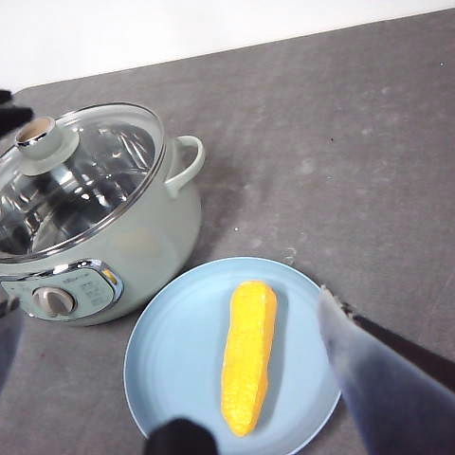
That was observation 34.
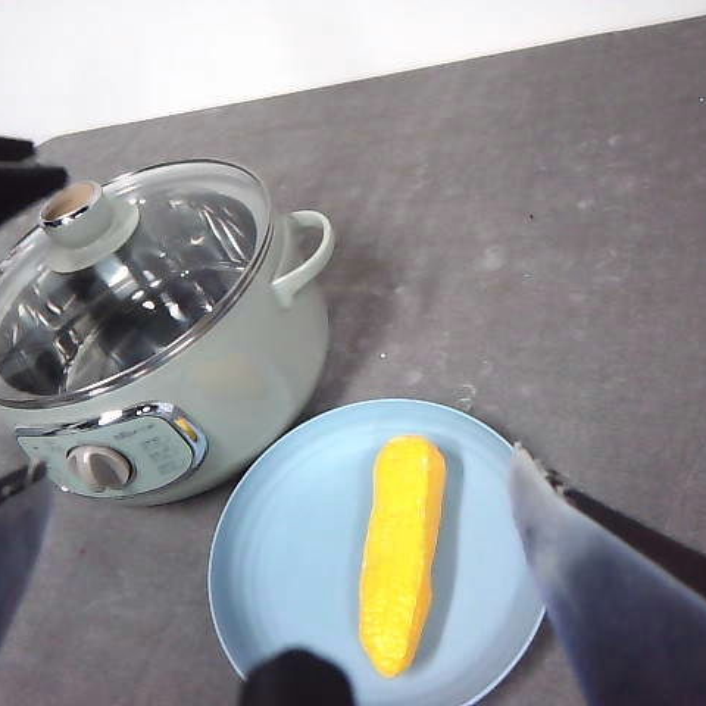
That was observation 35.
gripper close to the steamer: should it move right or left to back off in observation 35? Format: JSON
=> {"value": "right"}
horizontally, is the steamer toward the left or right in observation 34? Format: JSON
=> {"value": "left"}
